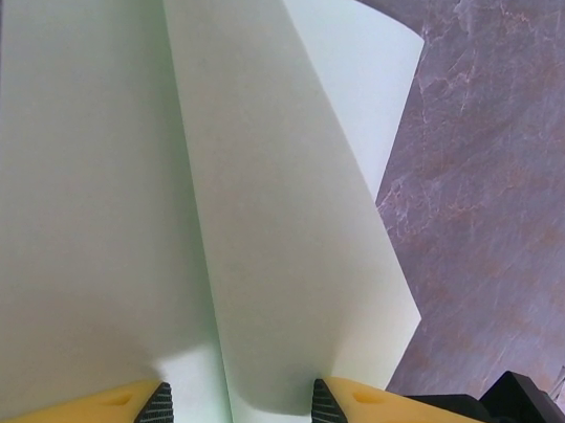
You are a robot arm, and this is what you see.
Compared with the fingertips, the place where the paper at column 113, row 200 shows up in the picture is higher.
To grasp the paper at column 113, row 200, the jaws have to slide left.
